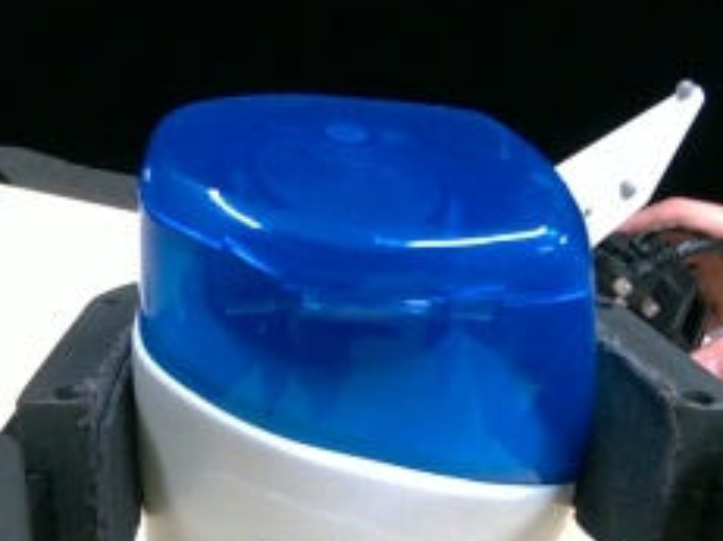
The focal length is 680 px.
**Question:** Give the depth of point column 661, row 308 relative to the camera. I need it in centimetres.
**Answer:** I'd estimate 29.4 centimetres.

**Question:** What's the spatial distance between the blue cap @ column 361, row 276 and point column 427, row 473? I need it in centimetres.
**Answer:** ~2.3 centimetres

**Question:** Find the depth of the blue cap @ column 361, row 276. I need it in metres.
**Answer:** Its depth is about 0.064 metres.

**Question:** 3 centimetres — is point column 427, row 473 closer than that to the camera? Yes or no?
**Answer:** no

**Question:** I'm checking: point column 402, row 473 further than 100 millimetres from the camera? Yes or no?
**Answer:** no

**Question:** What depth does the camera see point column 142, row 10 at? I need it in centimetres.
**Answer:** Point column 142, row 10 sits about 103.6 centimetres away.

